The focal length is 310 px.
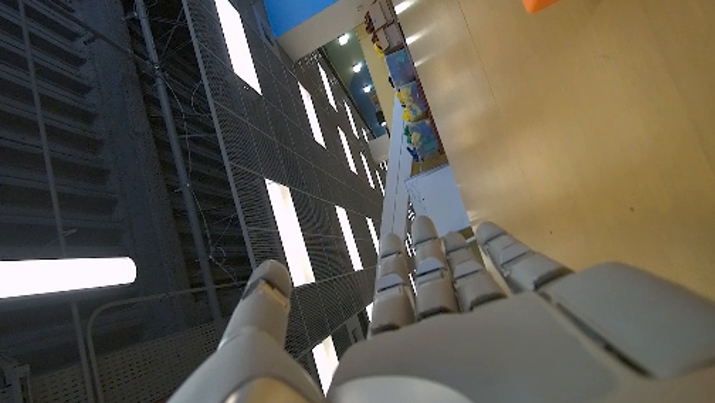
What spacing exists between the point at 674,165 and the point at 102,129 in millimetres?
3714

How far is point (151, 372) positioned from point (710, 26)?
2314 millimetres

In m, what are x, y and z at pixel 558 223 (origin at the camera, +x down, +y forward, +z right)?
(0.025, 0.367, 0.229)

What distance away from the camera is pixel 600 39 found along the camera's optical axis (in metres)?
0.22

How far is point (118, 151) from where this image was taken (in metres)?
2.82

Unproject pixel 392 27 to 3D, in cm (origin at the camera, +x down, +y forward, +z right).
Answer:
(-269.7, 567.4, 58.1)

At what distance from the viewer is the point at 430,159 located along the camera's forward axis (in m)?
5.25

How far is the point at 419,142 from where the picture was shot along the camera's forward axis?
5.11 metres

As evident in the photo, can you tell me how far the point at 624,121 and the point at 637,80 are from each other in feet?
0.09

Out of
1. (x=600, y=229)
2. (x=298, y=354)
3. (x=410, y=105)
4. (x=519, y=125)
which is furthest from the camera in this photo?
(x=410, y=105)

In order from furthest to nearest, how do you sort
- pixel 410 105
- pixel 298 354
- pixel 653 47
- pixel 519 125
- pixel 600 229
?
pixel 410 105
pixel 298 354
pixel 519 125
pixel 600 229
pixel 653 47

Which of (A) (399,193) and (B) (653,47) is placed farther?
(A) (399,193)

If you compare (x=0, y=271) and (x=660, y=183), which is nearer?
(x=660, y=183)

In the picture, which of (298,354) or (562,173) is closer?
(562,173)

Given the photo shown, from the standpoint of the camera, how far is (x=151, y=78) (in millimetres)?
3338

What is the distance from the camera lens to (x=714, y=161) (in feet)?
0.53

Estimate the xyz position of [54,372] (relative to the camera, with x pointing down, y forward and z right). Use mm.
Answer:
(708, 1318, -1366)

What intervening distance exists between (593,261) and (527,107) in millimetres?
164

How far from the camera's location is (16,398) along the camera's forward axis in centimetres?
115.5

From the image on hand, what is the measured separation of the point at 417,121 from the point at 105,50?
155.64 inches

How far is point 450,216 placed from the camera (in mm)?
4901

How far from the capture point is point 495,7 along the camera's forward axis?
14.54 inches

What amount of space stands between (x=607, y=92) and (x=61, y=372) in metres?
2.05
